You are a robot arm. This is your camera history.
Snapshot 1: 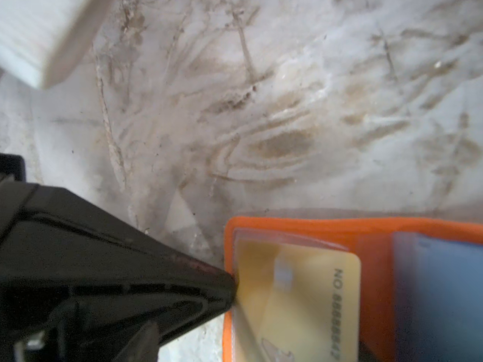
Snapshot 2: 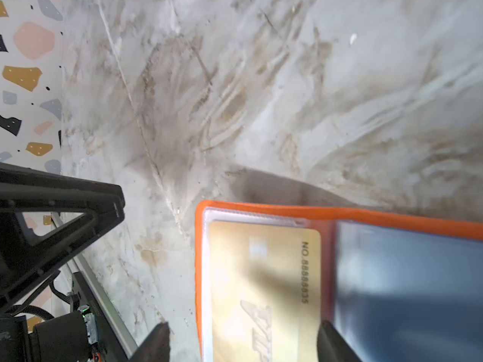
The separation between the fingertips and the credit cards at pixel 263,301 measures 0.022 metres.
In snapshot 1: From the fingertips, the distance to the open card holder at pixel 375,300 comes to 0.049 metres.
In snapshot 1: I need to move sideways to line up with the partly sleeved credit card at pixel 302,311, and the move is 0.020 metres to the right.
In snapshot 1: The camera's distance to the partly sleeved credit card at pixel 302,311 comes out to 0.085 metres.
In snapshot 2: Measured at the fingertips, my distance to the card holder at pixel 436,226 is 0.076 metres.
